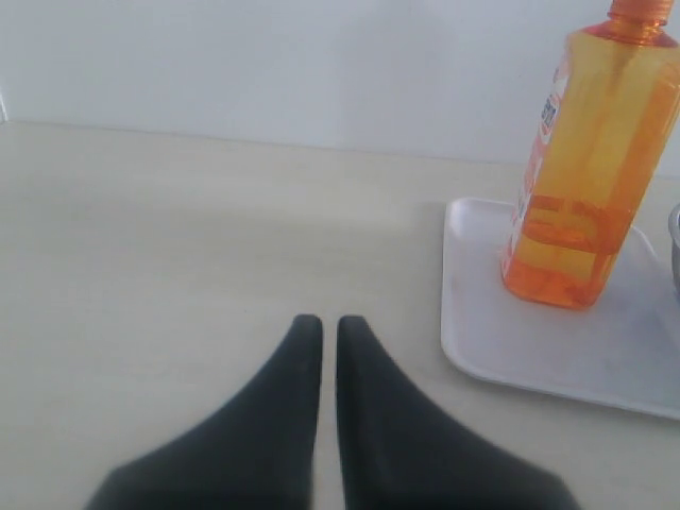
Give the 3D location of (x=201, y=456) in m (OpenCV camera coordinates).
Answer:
(-0.016, 0.026, 0.060)

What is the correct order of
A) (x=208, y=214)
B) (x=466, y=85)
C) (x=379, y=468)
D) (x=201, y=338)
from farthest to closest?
(x=466, y=85), (x=208, y=214), (x=201, y=338), (x=379, y=468)

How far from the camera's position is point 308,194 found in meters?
0.563

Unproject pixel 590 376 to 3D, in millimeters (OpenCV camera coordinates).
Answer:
(174, 100, 363)

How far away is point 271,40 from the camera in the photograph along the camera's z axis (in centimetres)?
60.3

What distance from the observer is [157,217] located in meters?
0.503

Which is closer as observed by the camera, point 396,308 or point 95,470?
point 95,470

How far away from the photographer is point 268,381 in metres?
0.084

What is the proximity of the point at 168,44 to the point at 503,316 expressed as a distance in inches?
18.68

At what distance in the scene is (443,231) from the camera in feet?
1.699

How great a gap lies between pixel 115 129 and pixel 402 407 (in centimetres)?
68.2

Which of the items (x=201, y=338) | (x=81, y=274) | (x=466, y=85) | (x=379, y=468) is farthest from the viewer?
(x=466, y=85)

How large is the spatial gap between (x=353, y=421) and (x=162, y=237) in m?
0.434

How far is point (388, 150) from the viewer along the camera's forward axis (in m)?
0.675

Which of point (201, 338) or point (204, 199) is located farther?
point (204, 199)

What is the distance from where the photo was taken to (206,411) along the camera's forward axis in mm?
319

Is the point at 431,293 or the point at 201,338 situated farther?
the point at 431,293

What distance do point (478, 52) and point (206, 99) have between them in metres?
0.328

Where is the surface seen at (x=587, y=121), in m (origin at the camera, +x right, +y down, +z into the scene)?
(0.157, -0.069, 0.332)

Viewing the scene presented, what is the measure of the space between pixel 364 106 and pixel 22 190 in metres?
0.383

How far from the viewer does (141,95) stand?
644 millimetres

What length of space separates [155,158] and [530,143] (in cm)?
45.7

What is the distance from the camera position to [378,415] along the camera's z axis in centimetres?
7.1
